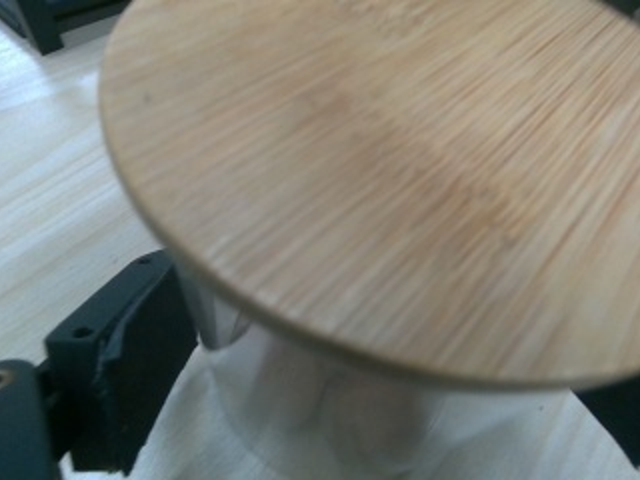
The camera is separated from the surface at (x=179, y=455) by 10 centimetres.
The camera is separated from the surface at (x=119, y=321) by 7 centimetres.
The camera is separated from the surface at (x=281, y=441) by 8 centimetres.
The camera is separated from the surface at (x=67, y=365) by 6 centimetres.
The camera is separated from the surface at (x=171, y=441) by 10 centimetres.
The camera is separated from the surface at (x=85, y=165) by 15 centimetres.
